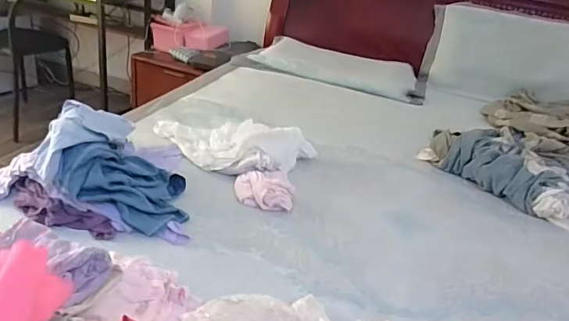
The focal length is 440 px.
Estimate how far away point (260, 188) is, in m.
0.977
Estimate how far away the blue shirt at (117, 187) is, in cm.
87.2
